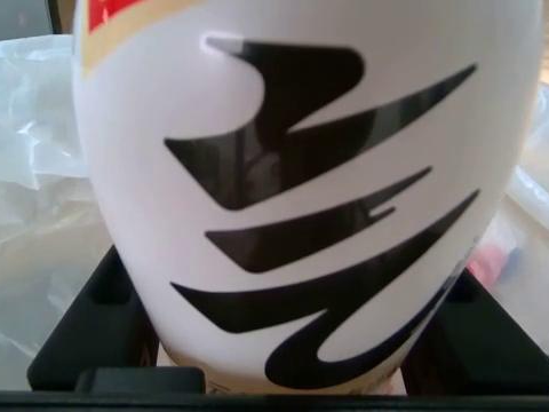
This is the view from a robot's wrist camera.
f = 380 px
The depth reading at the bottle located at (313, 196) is 5.1 cm.
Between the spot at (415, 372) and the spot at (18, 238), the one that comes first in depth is the spot at (415, 372).
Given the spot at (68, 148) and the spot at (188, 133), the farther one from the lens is the spot at (68, 148).
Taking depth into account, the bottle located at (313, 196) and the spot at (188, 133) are 1.9 cm apart.
